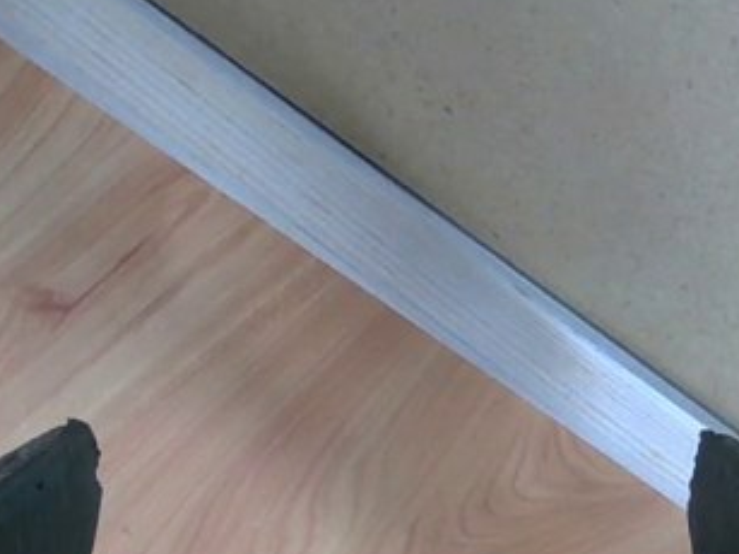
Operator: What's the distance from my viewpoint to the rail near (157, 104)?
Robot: Looks like 17.6 centimetres.
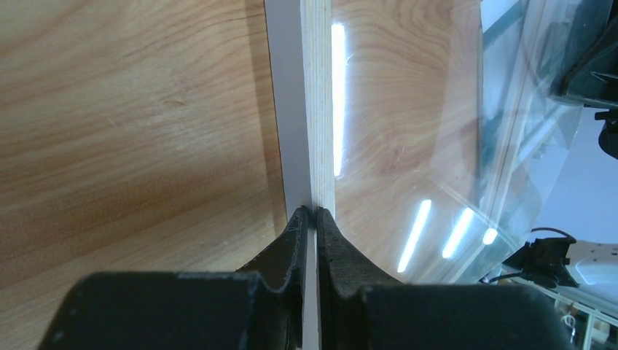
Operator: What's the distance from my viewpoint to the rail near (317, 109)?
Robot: Looks like 12.8 centimetres.
